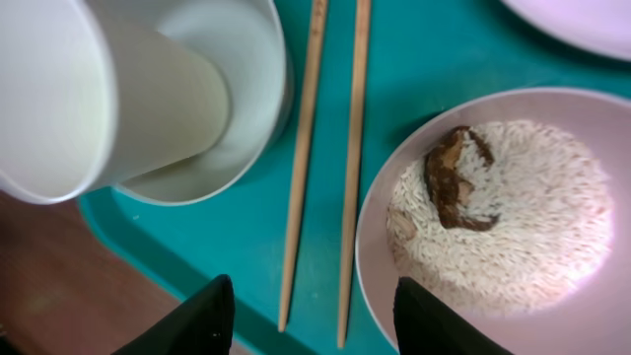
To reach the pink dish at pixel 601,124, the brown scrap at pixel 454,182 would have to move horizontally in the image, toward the right.
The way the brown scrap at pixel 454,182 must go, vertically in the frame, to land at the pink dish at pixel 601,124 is up.
